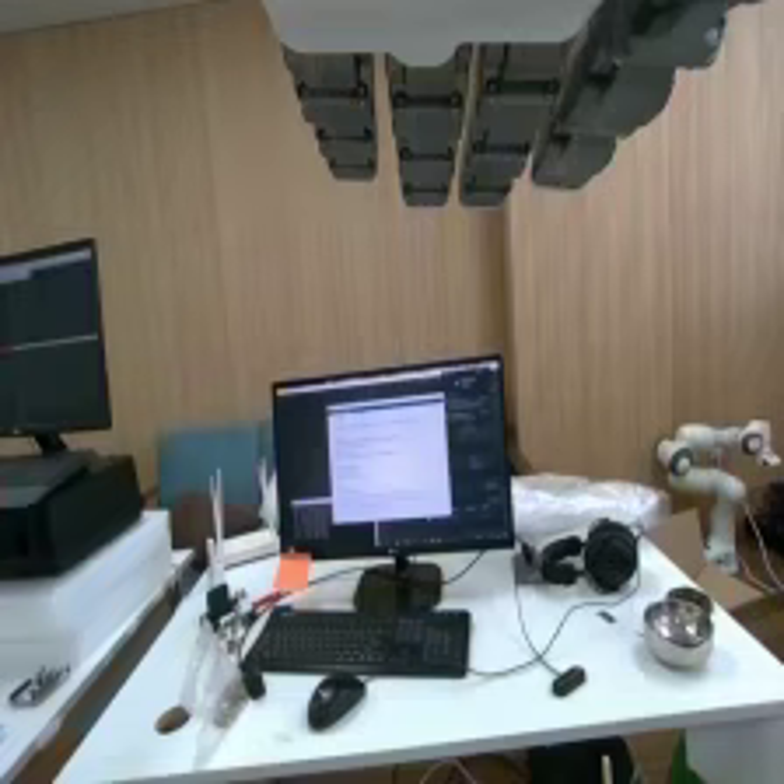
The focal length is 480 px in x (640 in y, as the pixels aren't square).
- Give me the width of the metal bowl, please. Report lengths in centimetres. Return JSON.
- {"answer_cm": 10.3}
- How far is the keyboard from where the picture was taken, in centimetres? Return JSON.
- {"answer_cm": 94.9}
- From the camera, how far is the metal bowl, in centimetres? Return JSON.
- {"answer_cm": 83.9}
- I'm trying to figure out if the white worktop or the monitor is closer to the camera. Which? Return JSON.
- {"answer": "white worktop"}
